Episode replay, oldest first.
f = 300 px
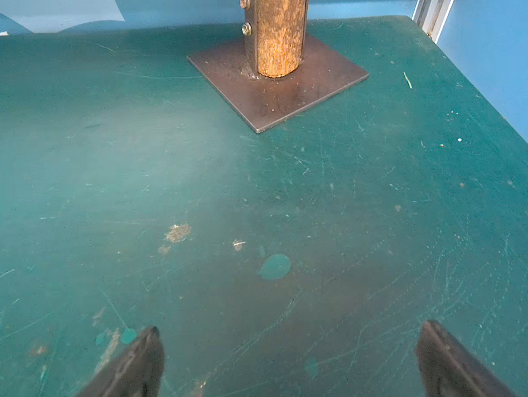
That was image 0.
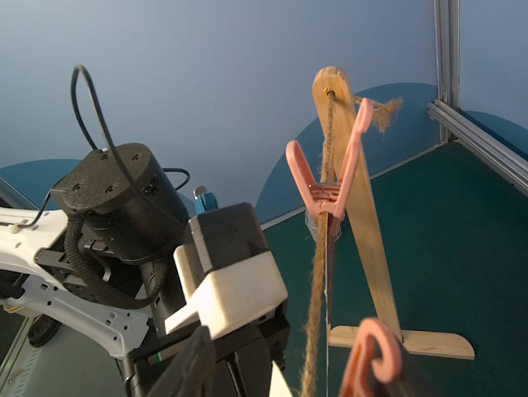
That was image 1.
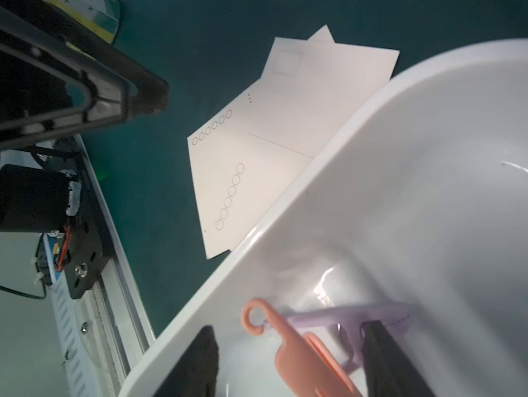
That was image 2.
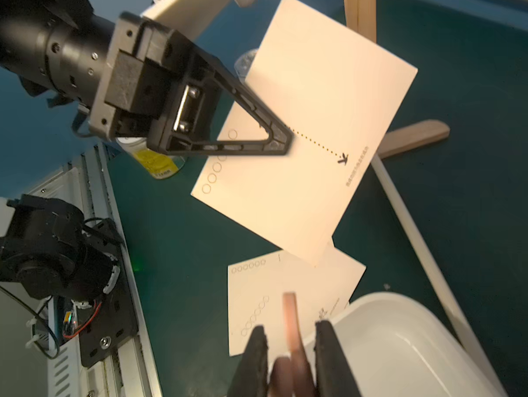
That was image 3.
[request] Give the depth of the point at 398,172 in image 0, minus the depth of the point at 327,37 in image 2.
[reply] 5.1 cm
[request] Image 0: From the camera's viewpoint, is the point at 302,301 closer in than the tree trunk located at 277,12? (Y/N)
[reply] Y
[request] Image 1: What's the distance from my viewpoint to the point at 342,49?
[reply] 57.9 cm
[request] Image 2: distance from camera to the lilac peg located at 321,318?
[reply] 14.5 cm
